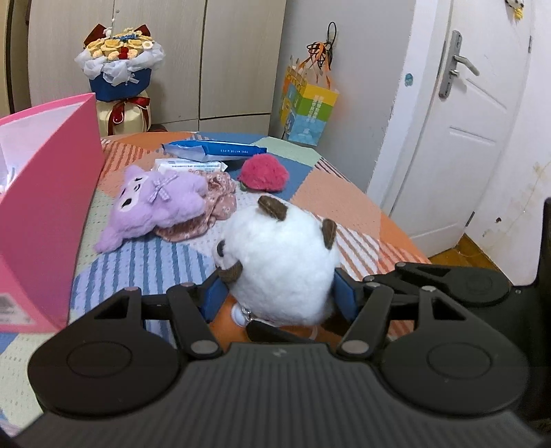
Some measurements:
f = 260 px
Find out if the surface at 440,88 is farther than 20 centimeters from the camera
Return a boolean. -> true
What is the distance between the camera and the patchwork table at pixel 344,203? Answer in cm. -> 33.2 centimeters
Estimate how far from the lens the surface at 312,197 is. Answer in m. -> 0.328 meters
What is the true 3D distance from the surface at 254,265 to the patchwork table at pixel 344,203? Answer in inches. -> 9.0 inches
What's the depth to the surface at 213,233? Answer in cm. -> 24.9 centimeters
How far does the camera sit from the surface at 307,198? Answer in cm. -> 32.6 centimeters
